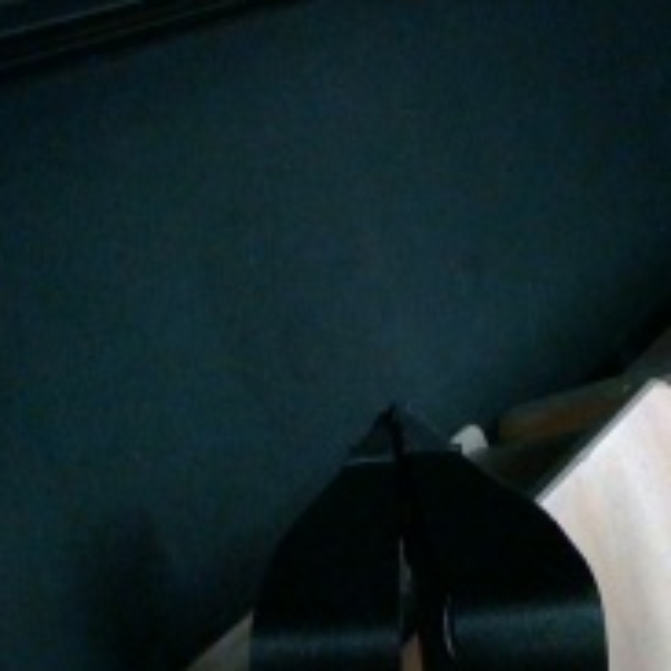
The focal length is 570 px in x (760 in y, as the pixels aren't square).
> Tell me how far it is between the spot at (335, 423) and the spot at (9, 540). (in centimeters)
11.5 cm
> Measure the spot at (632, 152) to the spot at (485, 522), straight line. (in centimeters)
28.9 cm
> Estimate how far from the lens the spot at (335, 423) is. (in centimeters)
23.0 cm
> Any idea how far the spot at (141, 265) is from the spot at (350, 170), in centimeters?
9.2 cm
